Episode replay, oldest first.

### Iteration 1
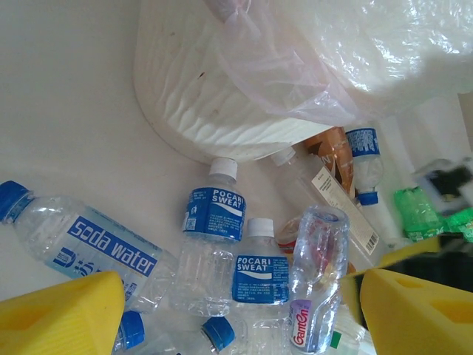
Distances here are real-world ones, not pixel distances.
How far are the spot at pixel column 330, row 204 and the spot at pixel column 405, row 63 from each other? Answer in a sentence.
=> The spot at pixel column 330, row 204 and the spot at pixel column 405, row 63 sit about 25.4 centimeters from each other.
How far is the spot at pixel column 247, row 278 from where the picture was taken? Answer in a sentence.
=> The spot at pixel column 247, row 278 is at a depth of 29.7 centimeters.
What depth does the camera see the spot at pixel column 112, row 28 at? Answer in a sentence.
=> The depth of the spot at pixel column 112, row 28 is 35.1 centimeters.

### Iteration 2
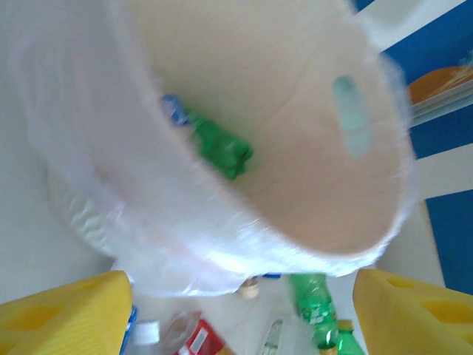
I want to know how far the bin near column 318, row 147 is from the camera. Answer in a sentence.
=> The bin near column 318, row 147 is at a depth of 31.9 centimeters.
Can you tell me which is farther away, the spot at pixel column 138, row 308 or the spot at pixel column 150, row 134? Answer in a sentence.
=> Of the spot at pixel column 138, row 308 and the spot at pixel column 150, row 134, the one farther from the camera is the spot at pixel column 138, row 308.

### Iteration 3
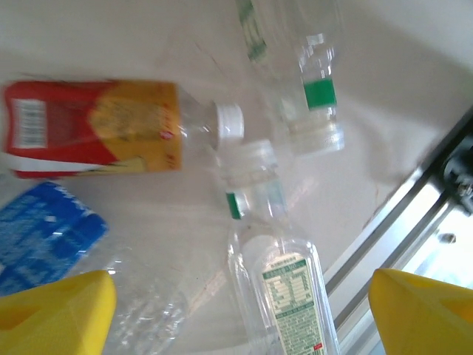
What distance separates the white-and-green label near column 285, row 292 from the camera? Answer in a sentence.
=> Relative to the camera, the white-and-green label near column 285, row 292 sits at a depth of 18.3 centimeters.
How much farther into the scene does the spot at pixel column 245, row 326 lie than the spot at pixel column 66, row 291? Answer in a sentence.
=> The depth of the spot at pixel column 245, row 326 minus the depth of the spot at pixel column 66, row 291 comes out to 15.2 centimeters.

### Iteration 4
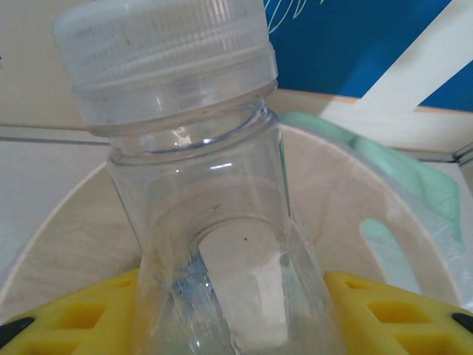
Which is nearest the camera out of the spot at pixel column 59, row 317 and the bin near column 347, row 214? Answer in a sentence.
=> In the comparison between the spot at pixel column 59, row 317 and the bin near column 347, row 214, the closer to the camera is the spot at pixel column 59, row 317.
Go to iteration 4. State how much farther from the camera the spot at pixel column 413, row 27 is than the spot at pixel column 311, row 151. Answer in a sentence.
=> Relative to the spot at pixel column 311, row 151, the spot at pixel column 413, row 27 is further back by 16.2 centimeters.
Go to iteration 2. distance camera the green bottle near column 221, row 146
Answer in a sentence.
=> The picture puts the green bottle near column 221, row 146 at a depth of 37.4 centimeters.
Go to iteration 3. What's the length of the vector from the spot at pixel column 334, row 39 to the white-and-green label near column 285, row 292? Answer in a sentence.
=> The distance of the spot at pixel column 334, row 39 from the white-and-green label near column 285, row 292 is about 16.9 centimeters.
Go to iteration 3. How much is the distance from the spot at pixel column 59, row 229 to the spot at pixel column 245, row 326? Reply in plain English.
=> Straight-line distance, the spot at pixel column 59, row 229 to the spot at pixel column 245, row 326: 15.5 centimeters.
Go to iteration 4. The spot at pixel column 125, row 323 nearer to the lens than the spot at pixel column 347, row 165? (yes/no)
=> yes
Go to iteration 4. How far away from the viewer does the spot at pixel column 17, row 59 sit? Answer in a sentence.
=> From the lens, the spot at pixel column 17, row 59 is about 37.2 centimeters away.
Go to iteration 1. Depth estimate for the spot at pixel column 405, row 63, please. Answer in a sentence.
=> Along the camera's viewing axis, the spot at pixel column 405, row 63 is 12.7 centimeters out.
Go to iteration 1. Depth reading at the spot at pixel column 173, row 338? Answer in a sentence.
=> The spot at pixel column 173, row 338 sits 29.6 centimeters from the camera.
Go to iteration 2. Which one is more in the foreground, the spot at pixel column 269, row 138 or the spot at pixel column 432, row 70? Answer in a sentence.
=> From the camera's viewpoint, the closer of the spot at pixel column 269, row 138 and the spot at pixel column 432, row 70 is the spot at pixel column 269, row 138.
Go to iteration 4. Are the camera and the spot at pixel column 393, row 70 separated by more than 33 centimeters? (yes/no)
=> yes
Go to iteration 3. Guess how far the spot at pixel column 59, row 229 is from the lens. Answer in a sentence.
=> The spot at pixel column 59, row 229 has a depth from the camera of 15.4 centimeters.
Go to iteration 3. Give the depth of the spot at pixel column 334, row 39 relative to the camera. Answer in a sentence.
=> The distance between the lens and the spot at pixel column 334, row 39 is 19.3 centimeters.
